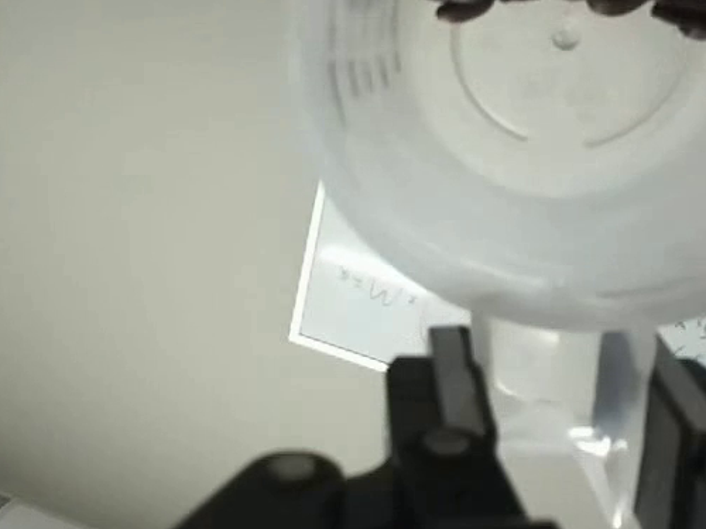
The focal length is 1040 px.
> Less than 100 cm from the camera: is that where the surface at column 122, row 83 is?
no
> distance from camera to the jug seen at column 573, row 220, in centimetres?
approximately 16 cm
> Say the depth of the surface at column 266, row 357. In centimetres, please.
approximately 267 cm
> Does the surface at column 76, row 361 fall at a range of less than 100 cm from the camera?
no
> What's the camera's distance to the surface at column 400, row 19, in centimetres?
approximately 16 cm
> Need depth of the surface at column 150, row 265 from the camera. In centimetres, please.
approximately 268 cm
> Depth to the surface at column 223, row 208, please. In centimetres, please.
approximately 254 cm
